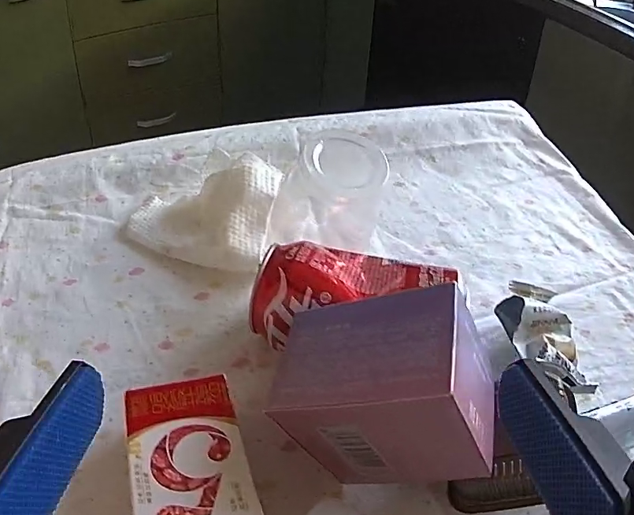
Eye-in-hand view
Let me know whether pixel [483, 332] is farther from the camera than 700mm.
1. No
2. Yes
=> 1.
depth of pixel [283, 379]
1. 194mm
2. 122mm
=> 1.
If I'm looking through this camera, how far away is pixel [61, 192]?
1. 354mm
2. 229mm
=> 1.
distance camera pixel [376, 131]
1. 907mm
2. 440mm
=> 2.
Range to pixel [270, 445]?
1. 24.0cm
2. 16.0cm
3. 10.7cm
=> 1.
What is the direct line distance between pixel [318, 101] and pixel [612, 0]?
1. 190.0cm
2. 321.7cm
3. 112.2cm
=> 3.
